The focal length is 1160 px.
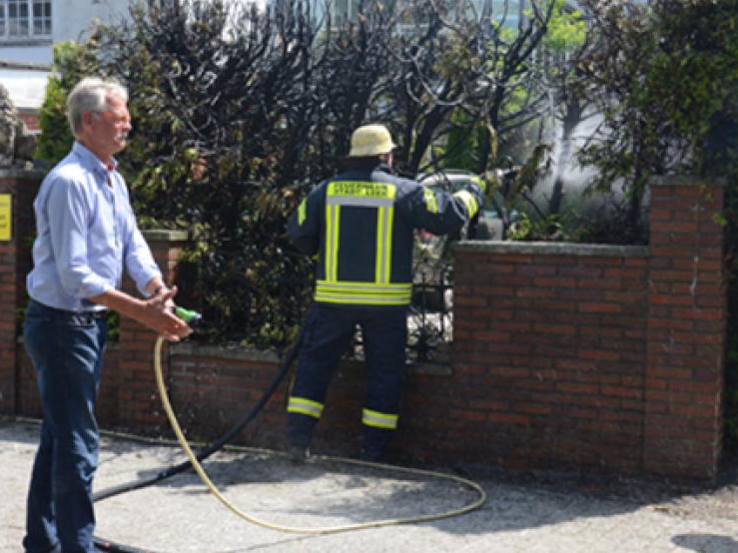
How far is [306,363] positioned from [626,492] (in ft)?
6.37

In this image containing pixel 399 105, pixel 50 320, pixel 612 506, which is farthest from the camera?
pixel 399 105

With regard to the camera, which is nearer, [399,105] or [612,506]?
[612,506]

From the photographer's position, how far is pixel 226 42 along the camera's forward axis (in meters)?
7.97

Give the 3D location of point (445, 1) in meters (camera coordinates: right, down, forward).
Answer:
(0.50, -1.79, 7.53)

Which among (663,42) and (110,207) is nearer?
(110,207)

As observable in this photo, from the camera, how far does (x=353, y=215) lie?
6609mm

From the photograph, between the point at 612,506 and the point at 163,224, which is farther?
the point at 163,224

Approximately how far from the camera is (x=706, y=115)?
20.2ft

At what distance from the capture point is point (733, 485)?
6.42 meters

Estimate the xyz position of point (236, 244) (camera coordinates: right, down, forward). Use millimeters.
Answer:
(-909, -222, 7892)

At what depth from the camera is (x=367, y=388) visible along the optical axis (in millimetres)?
6931

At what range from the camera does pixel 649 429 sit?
638cm

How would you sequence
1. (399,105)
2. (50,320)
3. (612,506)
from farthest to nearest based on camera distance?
(399,105), (612,506), (50,320)

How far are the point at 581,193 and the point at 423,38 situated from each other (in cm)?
145

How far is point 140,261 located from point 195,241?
2832 mm

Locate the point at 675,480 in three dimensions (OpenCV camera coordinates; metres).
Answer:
(1.67, 1.11, 6.34)

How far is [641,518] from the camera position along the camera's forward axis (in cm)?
590

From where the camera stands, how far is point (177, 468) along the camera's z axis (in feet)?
20.2

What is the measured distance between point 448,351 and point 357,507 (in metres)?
1.34

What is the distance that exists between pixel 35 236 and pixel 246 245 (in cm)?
158

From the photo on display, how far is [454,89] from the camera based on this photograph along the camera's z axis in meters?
7.37

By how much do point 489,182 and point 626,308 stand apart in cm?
117
